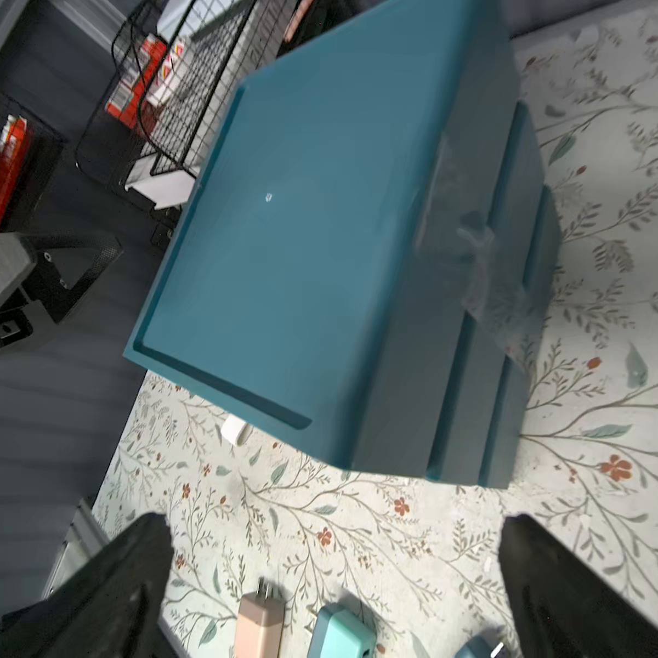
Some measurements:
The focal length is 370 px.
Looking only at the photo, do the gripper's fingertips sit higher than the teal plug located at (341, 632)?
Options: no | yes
yes
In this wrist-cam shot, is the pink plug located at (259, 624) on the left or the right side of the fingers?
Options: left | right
left
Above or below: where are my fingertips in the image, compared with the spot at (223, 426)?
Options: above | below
below
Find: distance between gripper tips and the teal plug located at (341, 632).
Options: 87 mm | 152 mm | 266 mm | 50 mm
266 mm
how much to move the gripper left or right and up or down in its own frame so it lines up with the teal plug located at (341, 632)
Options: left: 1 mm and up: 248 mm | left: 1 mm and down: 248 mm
left: 1 mm and down: 248 mm
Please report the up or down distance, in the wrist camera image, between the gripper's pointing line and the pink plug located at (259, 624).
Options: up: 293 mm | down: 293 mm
down: 293 mm
